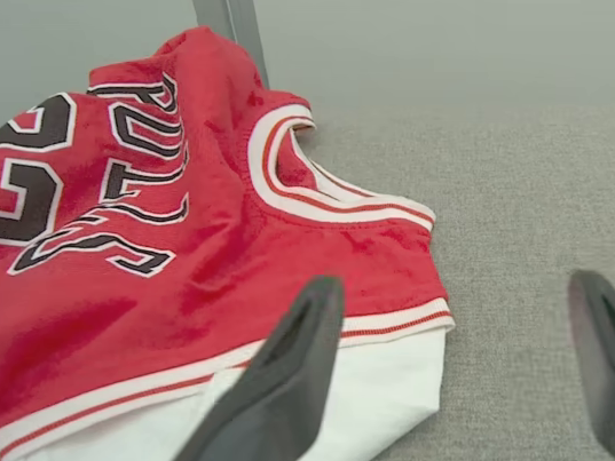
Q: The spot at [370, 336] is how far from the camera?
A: 21.8 cm
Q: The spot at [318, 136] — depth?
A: 39.3 cm
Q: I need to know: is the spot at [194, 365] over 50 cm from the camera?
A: no
